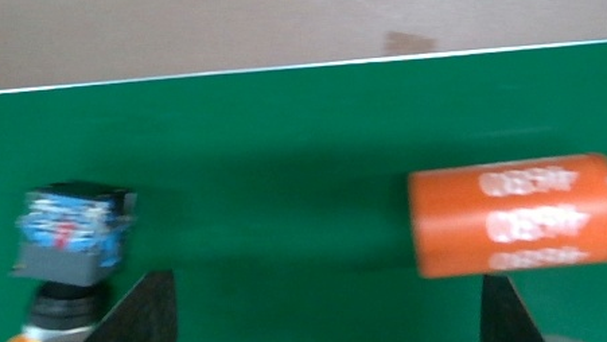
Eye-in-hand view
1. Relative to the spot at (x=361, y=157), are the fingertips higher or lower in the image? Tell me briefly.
In the image, the fingertips appear lower than the spot at (x=361, y=157).
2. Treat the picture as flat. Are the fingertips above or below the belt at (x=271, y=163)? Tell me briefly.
The fingertips appear below the belt at (x=271, y=163) in the picture.
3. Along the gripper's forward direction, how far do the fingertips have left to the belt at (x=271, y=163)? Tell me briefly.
Approximately 8.2 centimetres.
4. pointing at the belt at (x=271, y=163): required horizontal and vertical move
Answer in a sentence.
Shift 3.3 centimetres to the left and 2.0 centimetres up.
